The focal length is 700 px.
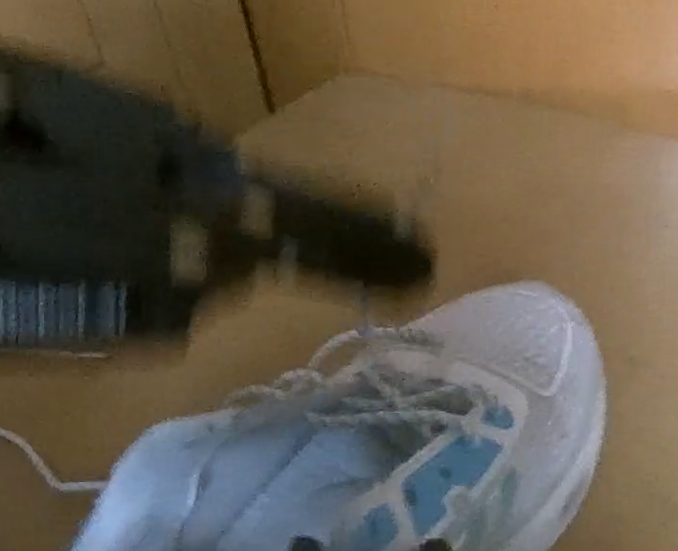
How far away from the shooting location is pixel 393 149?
1.710 feet

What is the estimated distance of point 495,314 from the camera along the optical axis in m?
0.253

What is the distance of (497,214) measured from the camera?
430 mm

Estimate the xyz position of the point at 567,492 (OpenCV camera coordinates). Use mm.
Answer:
(80, 74, 231)

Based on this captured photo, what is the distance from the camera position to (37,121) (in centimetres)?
14.2

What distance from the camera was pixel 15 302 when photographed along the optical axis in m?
0.122

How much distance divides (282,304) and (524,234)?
0.478 ft

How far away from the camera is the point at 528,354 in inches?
9.27

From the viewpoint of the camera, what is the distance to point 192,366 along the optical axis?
1.223 feet

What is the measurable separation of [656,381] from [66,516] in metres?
0.280

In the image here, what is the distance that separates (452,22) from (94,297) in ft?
1.634

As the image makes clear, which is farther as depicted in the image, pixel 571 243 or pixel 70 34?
pixel 70 34

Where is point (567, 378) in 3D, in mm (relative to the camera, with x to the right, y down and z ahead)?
(79, 35, 237)

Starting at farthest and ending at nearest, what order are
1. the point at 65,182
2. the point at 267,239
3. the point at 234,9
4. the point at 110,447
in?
the point at 234,9
the point at 110,447
the point at 267,239
the point at 65,182

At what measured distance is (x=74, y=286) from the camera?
0.126 metres

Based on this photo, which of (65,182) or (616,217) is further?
(616,217)

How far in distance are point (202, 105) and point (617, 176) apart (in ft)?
2.660

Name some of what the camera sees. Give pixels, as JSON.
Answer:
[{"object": "white-and-blue mesh sneaker", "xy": [371, 466]}]
